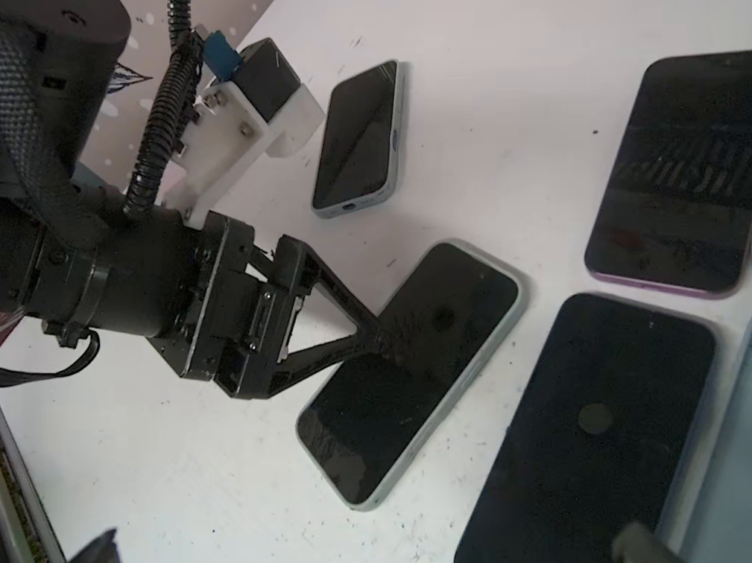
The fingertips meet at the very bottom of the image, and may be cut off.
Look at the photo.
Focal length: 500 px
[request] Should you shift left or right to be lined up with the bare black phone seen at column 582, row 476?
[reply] right
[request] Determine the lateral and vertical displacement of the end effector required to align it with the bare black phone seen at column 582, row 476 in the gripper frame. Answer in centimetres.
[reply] right: 9.2 centimetres; down: 8.7 centimetres
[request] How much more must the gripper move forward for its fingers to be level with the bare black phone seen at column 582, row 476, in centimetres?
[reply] 10.1 centimetres
